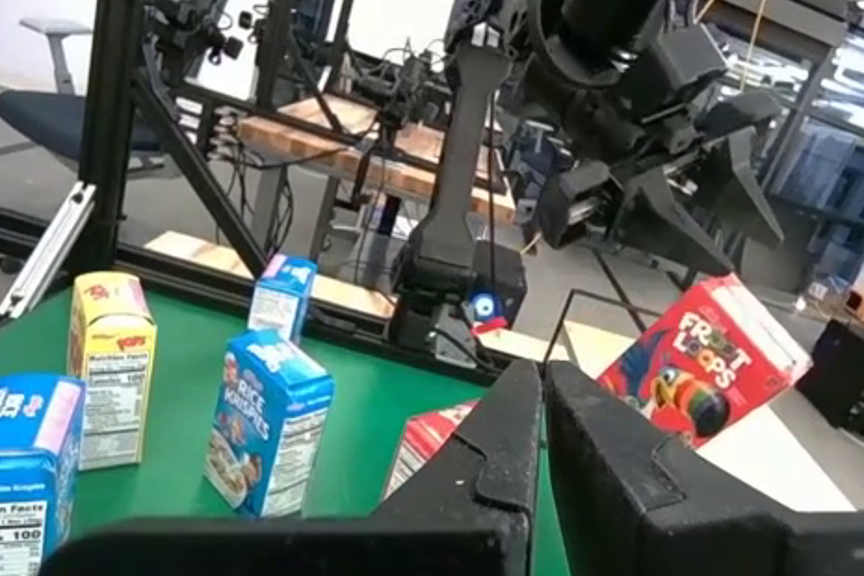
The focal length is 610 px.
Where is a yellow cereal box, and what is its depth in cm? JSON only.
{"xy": [114, 329], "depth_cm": 39.3}
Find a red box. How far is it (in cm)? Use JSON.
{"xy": [428, 432], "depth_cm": 40.2}
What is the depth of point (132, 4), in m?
0.581
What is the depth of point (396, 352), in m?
0.708
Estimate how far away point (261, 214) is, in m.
1.800
